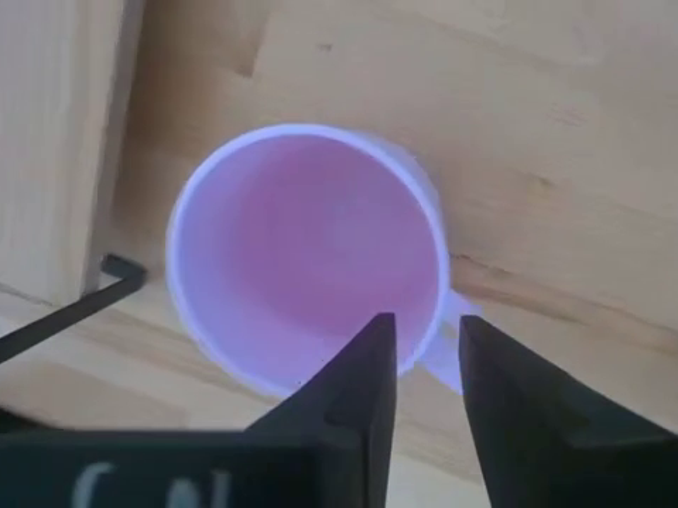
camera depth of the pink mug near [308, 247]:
21.0 cm.
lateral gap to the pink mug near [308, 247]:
4.9 cm to the left.
